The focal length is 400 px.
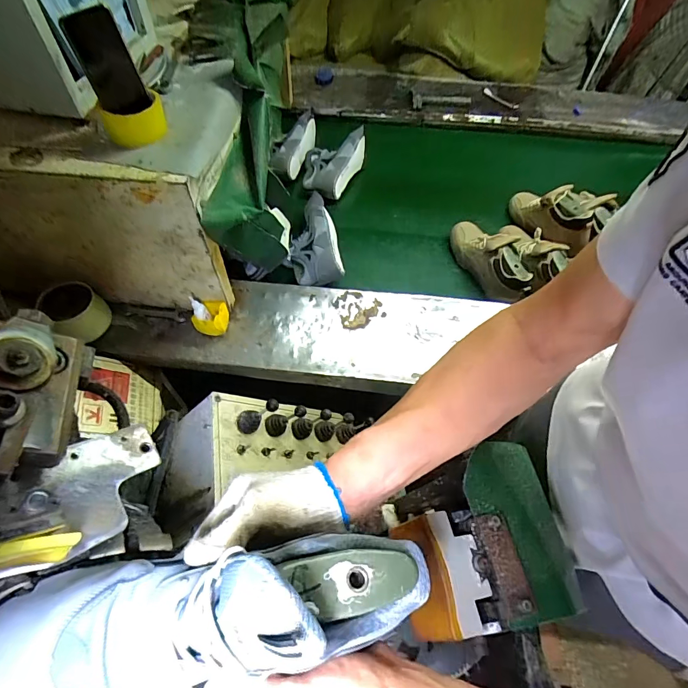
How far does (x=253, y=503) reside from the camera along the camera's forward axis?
32.1 cm

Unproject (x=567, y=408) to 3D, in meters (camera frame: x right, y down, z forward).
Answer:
(0.284, 0.083, 0.523)

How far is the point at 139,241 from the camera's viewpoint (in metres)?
0.726

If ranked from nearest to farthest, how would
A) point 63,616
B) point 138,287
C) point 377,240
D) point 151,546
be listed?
point 63,616 → point 151,546 → point 138,287 → point 377,240

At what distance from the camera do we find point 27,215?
692mm

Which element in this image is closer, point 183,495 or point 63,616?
point 63,616

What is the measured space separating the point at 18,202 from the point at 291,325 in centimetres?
53.1

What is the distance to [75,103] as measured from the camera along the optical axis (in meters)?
0.649

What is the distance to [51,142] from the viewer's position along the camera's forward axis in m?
0.660

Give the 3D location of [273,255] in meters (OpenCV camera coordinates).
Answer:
(-0.170, -0.210, 0.947)

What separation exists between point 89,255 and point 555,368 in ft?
2.672

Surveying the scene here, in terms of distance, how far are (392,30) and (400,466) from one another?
223.1cm

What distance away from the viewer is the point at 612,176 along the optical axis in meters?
1.306

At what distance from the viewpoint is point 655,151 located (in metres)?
1.285

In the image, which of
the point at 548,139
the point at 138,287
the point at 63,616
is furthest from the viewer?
the point at 548,139

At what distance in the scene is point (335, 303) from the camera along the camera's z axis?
0.927 m

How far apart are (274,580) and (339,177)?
105.1 centimetres

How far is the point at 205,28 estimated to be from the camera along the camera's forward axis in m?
0.836

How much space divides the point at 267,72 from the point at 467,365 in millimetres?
774

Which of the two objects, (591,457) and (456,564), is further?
(591,457)

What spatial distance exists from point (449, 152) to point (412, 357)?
0.858 metres

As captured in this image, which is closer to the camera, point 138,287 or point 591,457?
point 591,457

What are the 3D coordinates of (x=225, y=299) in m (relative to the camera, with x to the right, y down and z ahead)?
(-0.253, -0.094, 0.849)
